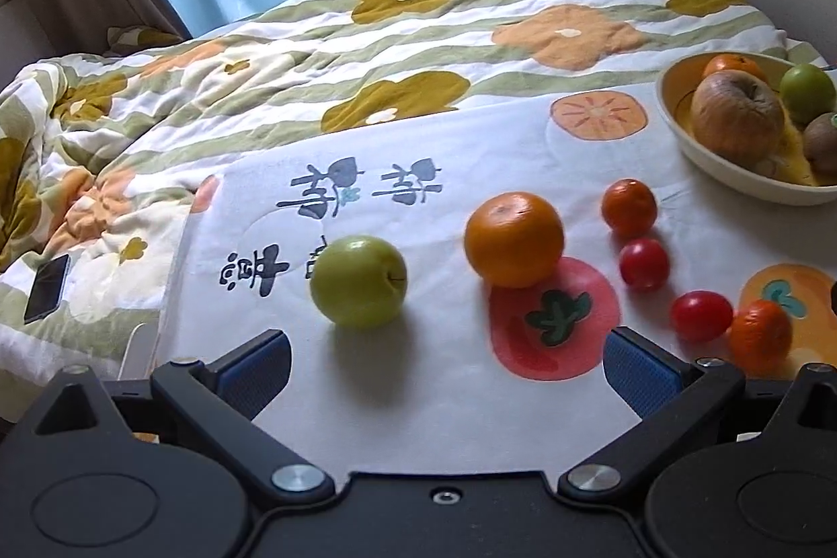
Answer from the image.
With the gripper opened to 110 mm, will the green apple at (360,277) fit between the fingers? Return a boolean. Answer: True
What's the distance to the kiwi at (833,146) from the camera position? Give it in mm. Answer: 287 mm.
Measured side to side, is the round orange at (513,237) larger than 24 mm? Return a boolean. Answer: True
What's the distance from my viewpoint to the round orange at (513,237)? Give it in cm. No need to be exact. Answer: 27 cm.
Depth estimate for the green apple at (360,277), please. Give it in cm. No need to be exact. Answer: 26 cm.
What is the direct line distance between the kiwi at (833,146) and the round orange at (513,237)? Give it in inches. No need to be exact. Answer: 10 in.
